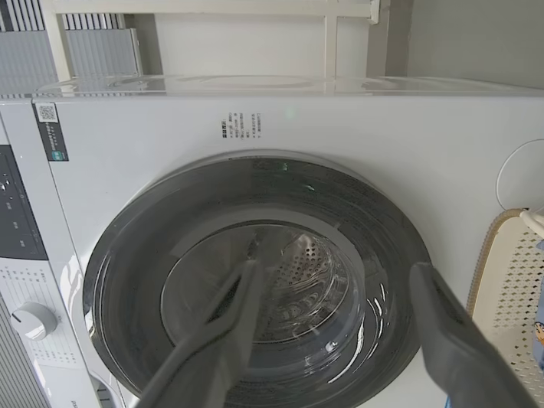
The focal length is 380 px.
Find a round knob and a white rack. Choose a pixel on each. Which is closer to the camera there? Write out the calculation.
Round knob: at (33, 318), depth ≈ 51.7 cm
White rack: at (248, 7), depth ≈ 104.6 cm
Comparison: 51.7 < 104.6
Answer: round knob
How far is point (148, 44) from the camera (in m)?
1.138
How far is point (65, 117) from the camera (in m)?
0.420
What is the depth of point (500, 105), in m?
0.477
